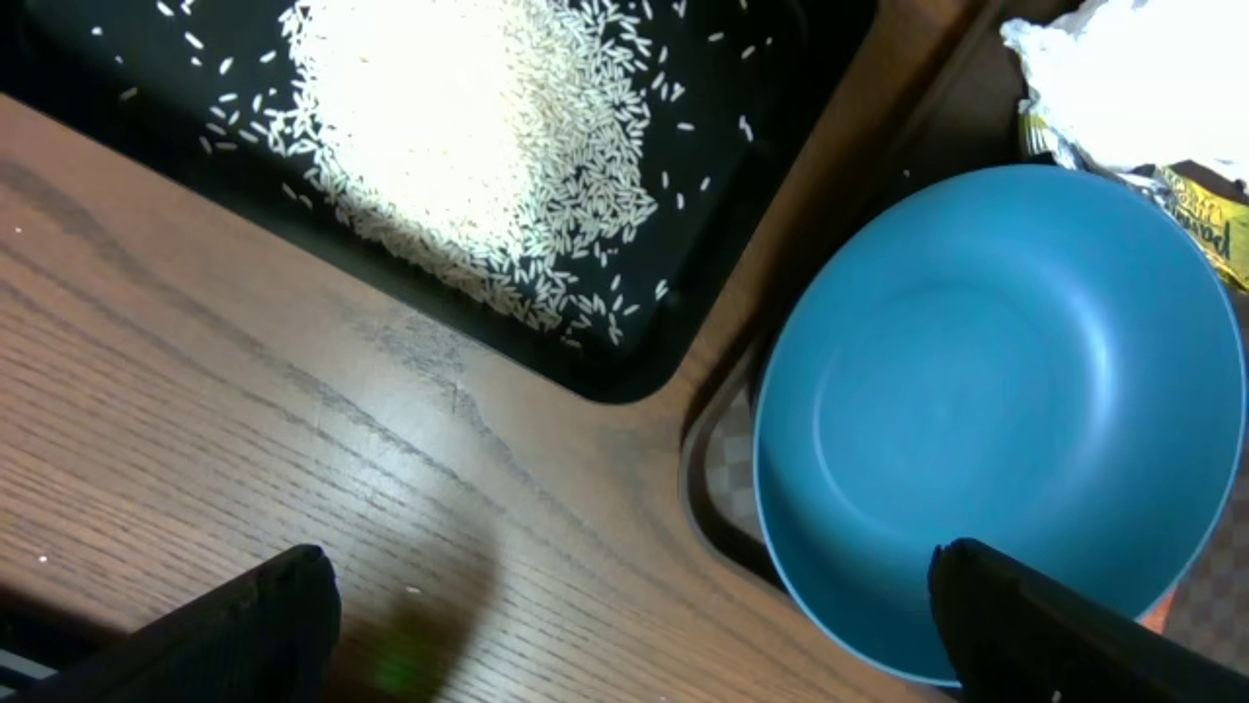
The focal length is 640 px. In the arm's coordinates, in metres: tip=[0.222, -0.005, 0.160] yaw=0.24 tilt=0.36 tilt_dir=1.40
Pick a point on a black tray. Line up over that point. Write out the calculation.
Black tray: at (63, 75)
Going straight down, the gripper lands at: (571, 400)
Error right in the image ≈ -0.175 m
Error up in the image ≈ 0.112 m
Image right, in the arm's axes = (cos(yaw), sin(yaw)) = (cos(0.24), sin(0.24)) = (0.971, 0.238)
Image up, in the arm's axes = (-sin(yaw), cos(yaw)) = (-0.238, 0.971)
Move = error right · image right + error up · image up = -0.175 · (0.971, 0.238) + 0.112 · (-0.238, 0.971) = (-0.197, 0.067) m
Goal = tip + move = (0.222, -0.005) + (-0.197, 0.067) = (0.025, 0.062) m
Distance to move = √((-0.197)² + 0.067²) = 0.208 m
Lined up before the move (within 0.02 m)? 0.208 ≥ 0.02, so no
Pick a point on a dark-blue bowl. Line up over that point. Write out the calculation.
Dark-blue bowl: at (1004, 397)
Going straight down, the gripper lands at: (571, 400)
Error right in the image ≈ 0.196 m
Error up in the image ≈ -0.009 m
Image right, in the arm's axes = (cos(yaw), sin(yaw)) = (cos(0.24), sin(0.24)) = (0.971, 0.238)
Image up, in the arm's axes = (-sin(yaw), cos(yaw)) = (-0.238, 0.971)
Move = error right · image right + error up · image up = 0.196 · (0.971, 0.238) + (-0.009) · (-0.238, 0.971) = (0.192, 0.038) m
Goal = tip + move = (0.222, -0.005) + (0.192, 0.038) = (0.414, 0.033) m
Distance to move = √(0.192² + 0.038²) = 0.196 m
Lined up before the move (within 0.02 m)? 0.196 ≥ 0.02, so no
